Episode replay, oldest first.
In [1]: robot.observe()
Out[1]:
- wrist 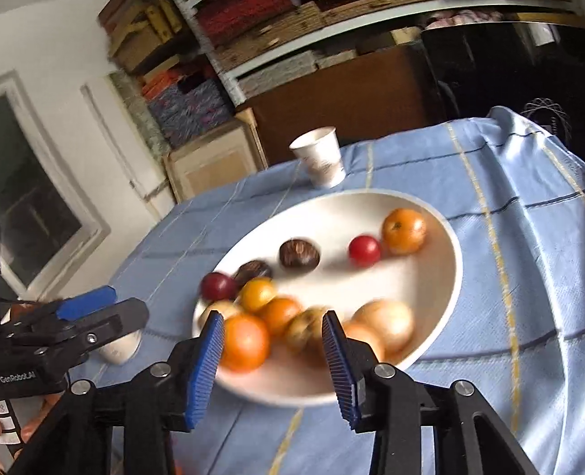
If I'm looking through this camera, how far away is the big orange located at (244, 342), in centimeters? 19.3
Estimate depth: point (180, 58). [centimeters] 134.3
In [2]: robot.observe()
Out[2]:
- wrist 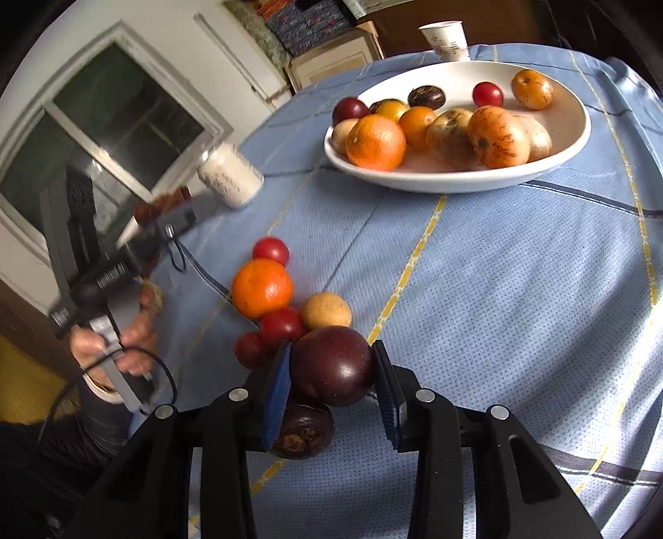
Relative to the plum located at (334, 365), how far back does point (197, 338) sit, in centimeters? 13.3
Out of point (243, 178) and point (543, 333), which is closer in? point (543, 333)
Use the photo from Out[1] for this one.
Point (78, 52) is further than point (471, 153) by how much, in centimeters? 65.1
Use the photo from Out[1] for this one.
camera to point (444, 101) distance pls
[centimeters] 88.2
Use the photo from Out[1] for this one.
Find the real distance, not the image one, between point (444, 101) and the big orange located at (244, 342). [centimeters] 112.6
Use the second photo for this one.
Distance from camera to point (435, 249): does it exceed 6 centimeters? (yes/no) yes
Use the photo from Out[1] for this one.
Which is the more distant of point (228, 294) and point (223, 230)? point (223, 230)
